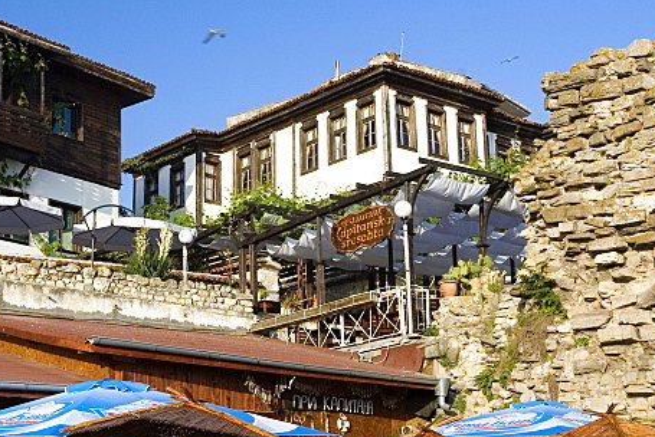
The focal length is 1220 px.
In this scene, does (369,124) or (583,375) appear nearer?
(583,375)

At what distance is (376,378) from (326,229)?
11262mm

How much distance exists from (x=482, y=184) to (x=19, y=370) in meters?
12.9

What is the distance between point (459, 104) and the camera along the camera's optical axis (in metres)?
40.3

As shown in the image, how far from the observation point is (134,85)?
3706 centimetres

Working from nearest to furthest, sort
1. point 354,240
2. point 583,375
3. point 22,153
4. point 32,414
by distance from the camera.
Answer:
point 32,414 → point 583,375 → point 354,240 → point 22,153

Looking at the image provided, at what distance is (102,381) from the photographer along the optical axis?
13.8m

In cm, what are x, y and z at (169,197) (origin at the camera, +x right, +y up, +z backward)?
(-576, 76, -4424)

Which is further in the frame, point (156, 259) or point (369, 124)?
point (369, 124)

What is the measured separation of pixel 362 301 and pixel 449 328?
441 cm

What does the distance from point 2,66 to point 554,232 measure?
19.4m

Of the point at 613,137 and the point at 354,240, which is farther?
the point at 354,240

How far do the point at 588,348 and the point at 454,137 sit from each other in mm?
22646

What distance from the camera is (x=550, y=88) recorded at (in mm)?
18666

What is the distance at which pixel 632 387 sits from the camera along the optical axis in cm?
1689

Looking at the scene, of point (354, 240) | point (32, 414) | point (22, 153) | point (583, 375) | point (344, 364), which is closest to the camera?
point (32, 414)

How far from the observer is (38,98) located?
113ft

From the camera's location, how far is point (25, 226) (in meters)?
27.4

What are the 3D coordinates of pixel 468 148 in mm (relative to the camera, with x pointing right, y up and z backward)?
(4502, 2228, -39996)

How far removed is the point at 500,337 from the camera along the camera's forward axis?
19.2m

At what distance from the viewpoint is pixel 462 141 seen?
40.1 metres

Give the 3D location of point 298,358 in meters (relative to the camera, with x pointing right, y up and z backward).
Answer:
(-0.49, -2.37, -20.61)

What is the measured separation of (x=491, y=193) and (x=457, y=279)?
238 inches
